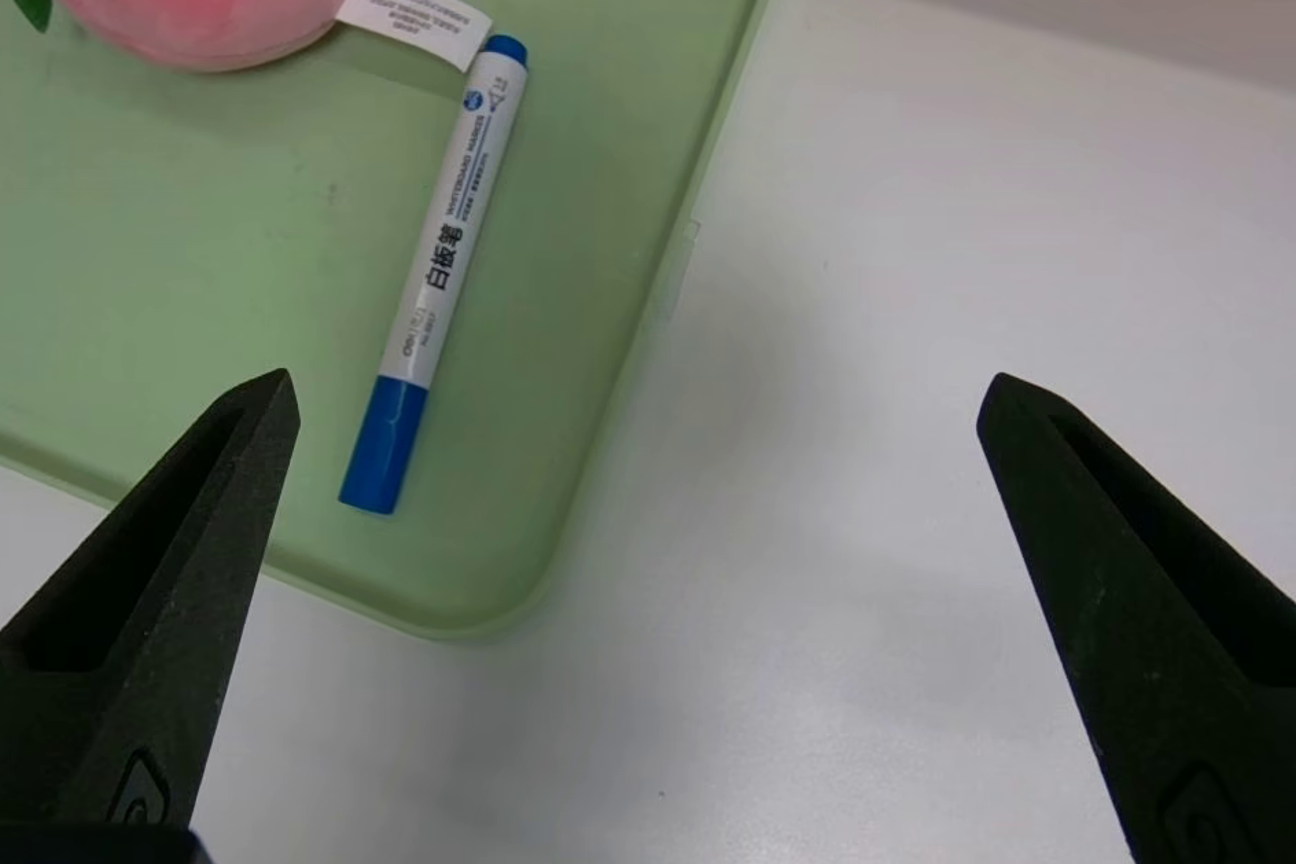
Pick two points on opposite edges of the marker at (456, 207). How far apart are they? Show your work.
Physical size ≈ 14.4 cm
Edge pixels: (364, 508), (509, 37)
Apparent size = √((509 − 364)² + (508 − 37)²) = 493 px
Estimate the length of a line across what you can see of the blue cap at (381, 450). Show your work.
Physical size ≈ 3.8 cm
Edge pixels: (364, 510), (402, 382)
Apparent size = √((402 − 364)² + (510 − 382)²) = 134 px
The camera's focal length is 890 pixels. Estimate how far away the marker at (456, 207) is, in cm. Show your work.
Depth = focal length × physical size ÷ apparent size = 890 × 14.4 ÷ 493 = 26.0 cm
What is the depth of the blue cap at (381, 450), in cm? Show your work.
Depth = focal length × physical size ÷ apparent size = 890 × 3.8 ÷ 134 = 25.2 cm
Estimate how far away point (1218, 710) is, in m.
0.069
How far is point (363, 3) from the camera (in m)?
0.259
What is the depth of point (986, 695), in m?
0.241
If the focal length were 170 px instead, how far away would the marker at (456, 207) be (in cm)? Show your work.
Depth = focal length × physical size ÷ apparent size = 170 × 14.4 ÷ 493 = 5.0 cm
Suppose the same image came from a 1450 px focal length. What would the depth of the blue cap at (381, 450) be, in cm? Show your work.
Depth = focal length × physical size ÷ apparent size = 1450 × 3.8 ÷ 134 = 41.1 cm
